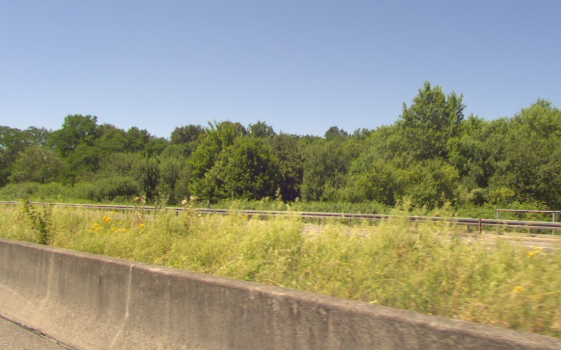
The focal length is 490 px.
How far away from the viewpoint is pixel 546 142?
3621 centimetres

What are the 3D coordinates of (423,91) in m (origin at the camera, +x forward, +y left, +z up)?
(48.20, -14.20, 8.08)

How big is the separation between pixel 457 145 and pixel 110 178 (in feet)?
189

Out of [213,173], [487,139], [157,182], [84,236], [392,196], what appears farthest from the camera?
[157,182]

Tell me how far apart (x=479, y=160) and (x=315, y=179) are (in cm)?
1660

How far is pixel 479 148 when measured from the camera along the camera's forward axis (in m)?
39.2

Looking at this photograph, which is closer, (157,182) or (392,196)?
(392,196)

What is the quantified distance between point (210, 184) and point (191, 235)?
5050 centimetres

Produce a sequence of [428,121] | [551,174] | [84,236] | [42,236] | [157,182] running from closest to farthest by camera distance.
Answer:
[42,236] < [84,236] < [551,174] < [428,121] < [157,182]

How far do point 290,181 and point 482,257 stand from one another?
2246 inches

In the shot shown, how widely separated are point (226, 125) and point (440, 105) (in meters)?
28.1

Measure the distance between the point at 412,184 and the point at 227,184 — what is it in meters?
27.3

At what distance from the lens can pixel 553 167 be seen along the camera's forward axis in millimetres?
34993

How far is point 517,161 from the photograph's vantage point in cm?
3787

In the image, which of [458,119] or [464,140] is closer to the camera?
[464,140]

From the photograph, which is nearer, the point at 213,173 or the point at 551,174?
the point at 551,174

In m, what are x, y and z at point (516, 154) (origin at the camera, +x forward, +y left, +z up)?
(36.33, -17.75, 1.46)

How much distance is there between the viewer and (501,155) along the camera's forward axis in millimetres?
39306

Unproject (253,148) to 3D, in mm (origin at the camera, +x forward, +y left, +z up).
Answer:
(57146, 3016, 3067)

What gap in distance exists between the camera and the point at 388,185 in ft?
106

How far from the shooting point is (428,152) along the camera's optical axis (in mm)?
44702

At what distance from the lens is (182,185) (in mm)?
64536

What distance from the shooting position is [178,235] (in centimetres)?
727
